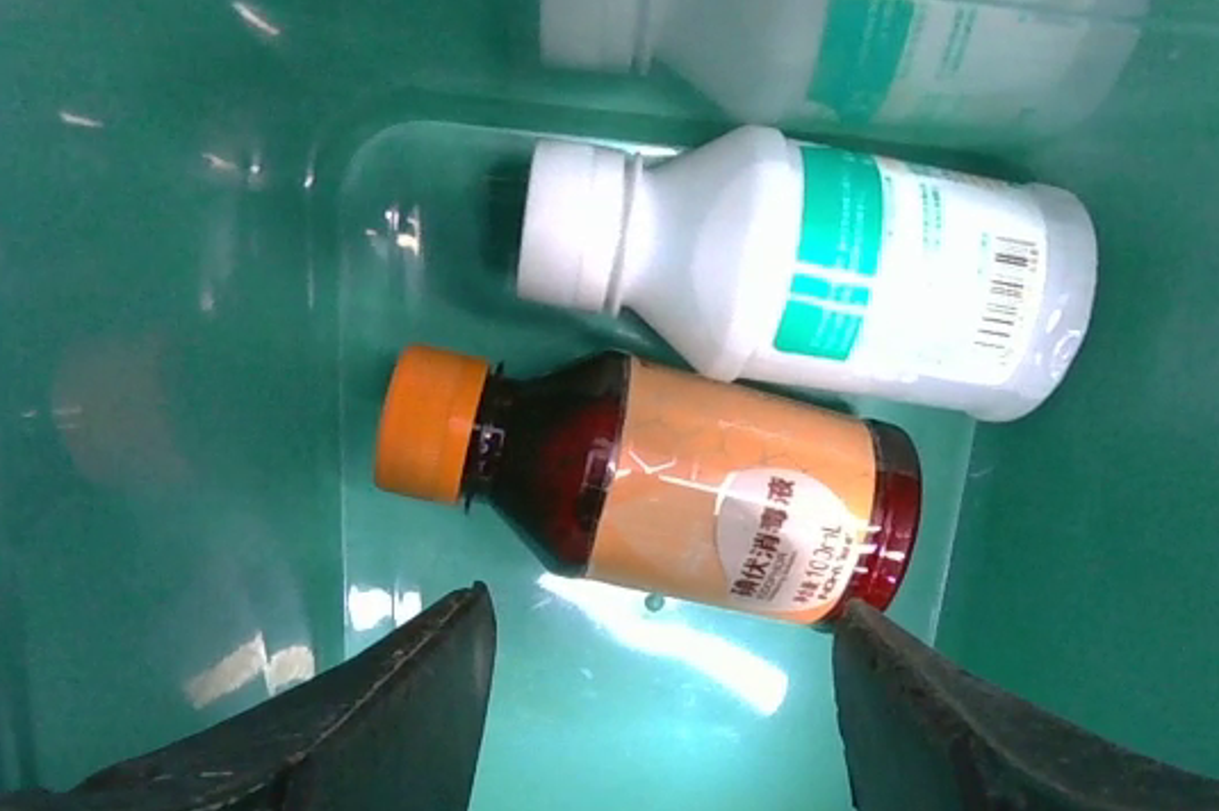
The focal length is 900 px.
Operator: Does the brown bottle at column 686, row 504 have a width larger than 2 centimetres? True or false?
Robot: True
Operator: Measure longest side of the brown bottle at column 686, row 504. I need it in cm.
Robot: 10.5 centimetres
